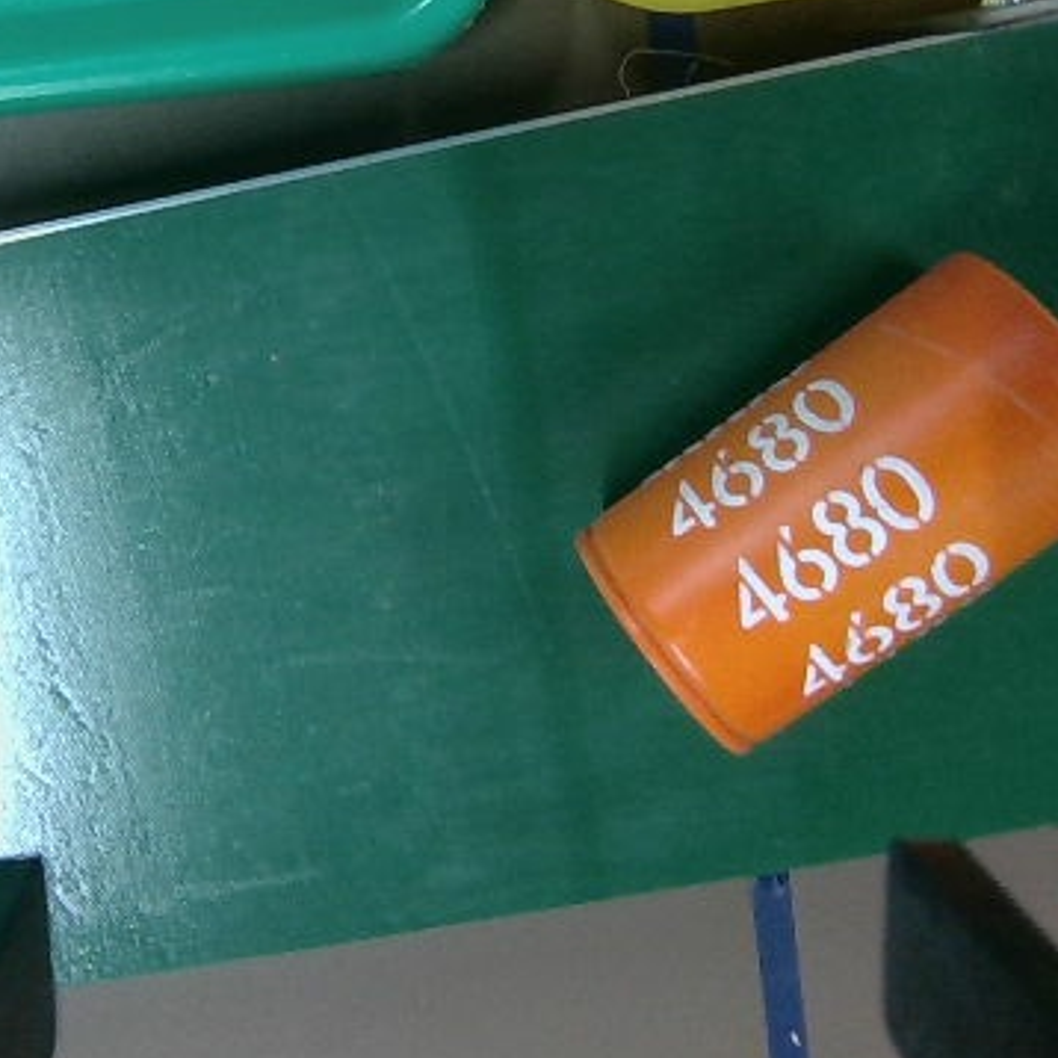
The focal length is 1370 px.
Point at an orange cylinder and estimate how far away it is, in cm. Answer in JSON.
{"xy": [953, 435], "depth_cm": 20.9}
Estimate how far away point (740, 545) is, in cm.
21.5
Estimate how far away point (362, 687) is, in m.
0.260
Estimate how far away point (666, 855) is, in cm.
26.5
